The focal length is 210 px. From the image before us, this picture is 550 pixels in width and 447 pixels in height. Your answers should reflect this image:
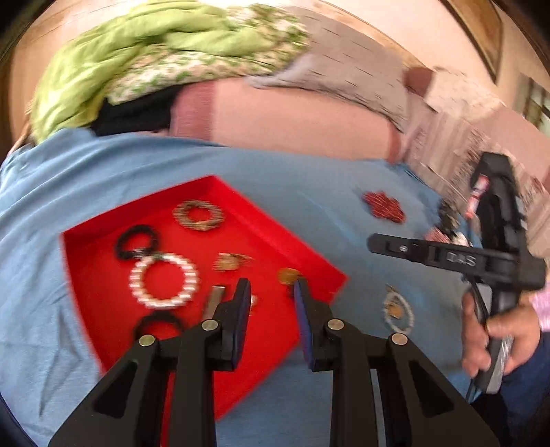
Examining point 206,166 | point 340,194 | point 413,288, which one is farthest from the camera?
point 340,194

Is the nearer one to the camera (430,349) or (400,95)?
(430,349)

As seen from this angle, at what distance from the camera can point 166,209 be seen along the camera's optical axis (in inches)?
10.39

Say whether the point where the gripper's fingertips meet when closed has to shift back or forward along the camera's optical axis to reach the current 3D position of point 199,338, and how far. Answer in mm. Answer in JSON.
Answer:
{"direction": "back", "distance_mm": 64}

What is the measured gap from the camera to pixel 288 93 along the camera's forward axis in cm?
49.4

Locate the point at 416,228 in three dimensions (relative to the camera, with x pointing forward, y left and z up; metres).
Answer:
(0.413, -0.338, 0.003)

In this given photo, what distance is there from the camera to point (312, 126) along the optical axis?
0.55m

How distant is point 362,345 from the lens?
63 mm

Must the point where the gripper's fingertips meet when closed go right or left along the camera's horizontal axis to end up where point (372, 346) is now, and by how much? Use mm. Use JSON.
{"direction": "right", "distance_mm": 39}

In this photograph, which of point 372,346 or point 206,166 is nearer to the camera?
point 372,346

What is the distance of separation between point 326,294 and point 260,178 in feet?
0.83

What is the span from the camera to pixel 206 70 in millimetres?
388

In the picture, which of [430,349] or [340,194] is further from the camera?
[340,194]

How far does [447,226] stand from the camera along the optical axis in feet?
1.39

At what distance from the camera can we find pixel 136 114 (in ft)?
1.32

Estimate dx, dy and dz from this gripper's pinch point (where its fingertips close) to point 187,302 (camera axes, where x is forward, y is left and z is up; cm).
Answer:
(5.4, 8.3, -3.7)

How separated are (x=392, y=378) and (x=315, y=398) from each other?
0.451 feet

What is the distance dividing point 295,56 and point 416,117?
1.926ft

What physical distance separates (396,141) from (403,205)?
15.63 inches

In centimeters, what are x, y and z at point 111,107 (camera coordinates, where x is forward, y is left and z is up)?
(35.5, 42.1, 31.7)

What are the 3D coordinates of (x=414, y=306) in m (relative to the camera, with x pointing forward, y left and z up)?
(0.245, -0.208, -0.114)

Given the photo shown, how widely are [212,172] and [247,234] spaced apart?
17.0 cm

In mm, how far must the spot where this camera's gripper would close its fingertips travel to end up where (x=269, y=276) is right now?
108

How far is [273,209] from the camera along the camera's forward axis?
33.6cm

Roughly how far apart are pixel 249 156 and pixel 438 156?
700mm

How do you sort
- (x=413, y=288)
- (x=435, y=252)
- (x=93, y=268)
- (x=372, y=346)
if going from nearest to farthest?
(x=372, y=346) → (x=435, y=252) → (x=93, y=268) → (x=413, y=288)

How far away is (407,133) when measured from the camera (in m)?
0.69
